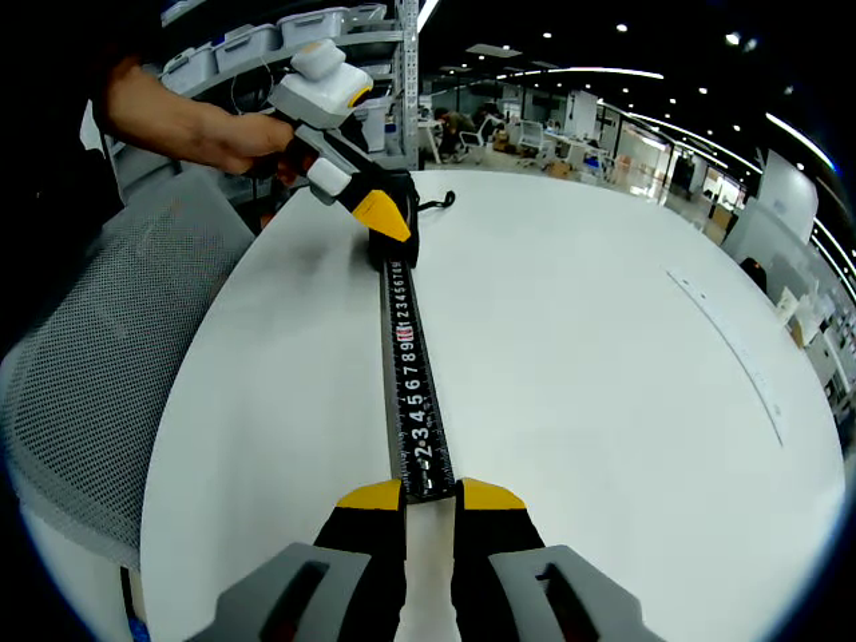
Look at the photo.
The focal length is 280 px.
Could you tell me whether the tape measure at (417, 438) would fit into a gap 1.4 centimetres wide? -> no
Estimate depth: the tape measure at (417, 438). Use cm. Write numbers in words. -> thirteen centimetres
